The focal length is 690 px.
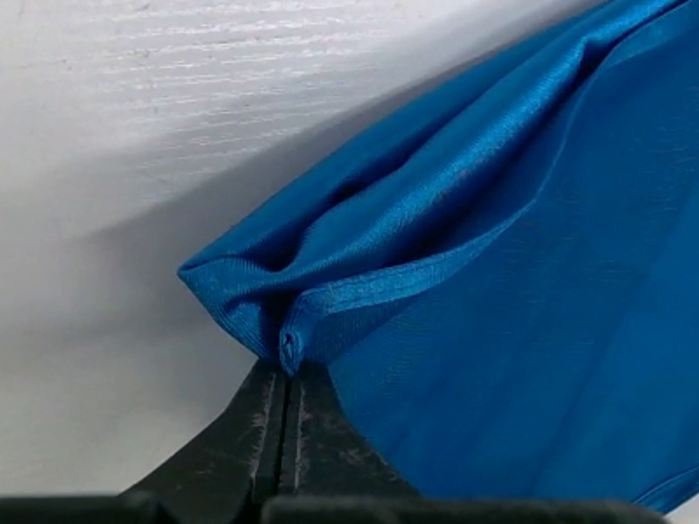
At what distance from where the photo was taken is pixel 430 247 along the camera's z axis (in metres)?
0.174

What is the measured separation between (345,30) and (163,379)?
0.312ft

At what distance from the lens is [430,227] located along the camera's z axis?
17.0 centimetres

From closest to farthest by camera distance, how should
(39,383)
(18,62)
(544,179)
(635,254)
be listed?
1. (18,62)
2. (39,383)
3. (544,179)
4. (635,254)

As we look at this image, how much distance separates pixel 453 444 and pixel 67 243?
0.141 meters

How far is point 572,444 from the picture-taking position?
0.864ft

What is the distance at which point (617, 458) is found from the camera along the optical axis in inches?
11.21

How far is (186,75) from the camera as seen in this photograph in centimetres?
14.5

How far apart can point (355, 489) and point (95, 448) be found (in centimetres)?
11.2

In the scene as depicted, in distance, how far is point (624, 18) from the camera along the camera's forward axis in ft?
0.608

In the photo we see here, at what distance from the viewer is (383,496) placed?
76 mm

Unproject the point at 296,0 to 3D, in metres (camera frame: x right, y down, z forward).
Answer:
(-0.012, -0.057, 0.151)

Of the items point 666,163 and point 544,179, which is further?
point 666,163

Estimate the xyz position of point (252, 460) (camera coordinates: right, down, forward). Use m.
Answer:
(-0.013, 0.026, 0.088)

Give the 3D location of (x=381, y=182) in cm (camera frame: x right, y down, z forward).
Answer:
(0.7, -1.8, 16.2)

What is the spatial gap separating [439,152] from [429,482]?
0.117 metres

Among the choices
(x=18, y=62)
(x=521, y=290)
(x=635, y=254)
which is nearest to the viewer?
(x=18, y=62)

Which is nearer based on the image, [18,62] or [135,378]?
[18,62]

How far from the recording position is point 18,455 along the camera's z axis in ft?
0.516

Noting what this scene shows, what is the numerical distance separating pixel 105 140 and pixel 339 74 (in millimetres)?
56

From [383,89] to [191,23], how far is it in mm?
50

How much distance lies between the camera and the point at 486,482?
0.245m

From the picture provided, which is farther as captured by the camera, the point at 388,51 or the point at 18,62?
the point at 388,51
